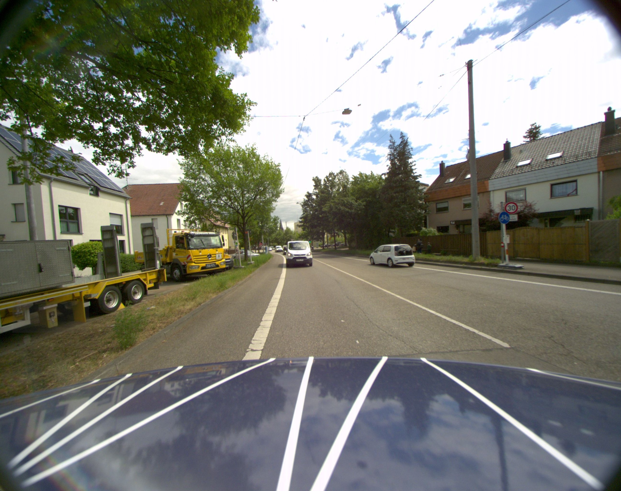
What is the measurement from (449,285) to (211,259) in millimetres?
11527

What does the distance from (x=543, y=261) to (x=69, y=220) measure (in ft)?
110

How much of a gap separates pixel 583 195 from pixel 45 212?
4036 cm

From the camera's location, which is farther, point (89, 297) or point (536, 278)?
point (536, 278)

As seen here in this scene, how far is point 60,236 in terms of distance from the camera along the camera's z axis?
1743cm

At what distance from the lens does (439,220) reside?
80.7ft

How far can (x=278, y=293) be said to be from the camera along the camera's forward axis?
25.9 ft

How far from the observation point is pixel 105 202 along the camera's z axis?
857 inches

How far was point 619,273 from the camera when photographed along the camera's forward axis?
8.29 m

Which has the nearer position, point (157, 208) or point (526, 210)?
point (526, 210)

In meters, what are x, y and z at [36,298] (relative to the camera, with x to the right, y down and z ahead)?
(-5.83, 1.07, 4.62)

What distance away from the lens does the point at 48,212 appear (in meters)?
16.7

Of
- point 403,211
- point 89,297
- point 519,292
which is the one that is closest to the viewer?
point 89,297

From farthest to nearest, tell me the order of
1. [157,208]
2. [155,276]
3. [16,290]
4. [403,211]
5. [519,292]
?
1. [157,208]
2. [403,211]
3. [155,276]
4. [519,292]
5. [16,290]

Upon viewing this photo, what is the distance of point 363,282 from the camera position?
9.43m

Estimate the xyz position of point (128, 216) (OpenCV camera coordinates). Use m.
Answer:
(-20.70, -3.51, 24.61)

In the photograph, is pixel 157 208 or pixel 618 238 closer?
pixel 618 238

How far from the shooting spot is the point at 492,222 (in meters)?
18.8

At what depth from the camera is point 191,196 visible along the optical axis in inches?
627

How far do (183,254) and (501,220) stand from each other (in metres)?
15.8

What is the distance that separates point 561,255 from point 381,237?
19462 mm

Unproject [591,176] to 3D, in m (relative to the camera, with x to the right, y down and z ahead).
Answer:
(20.29, -5.19, 15.83)

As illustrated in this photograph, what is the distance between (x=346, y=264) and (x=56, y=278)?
53.1 feet
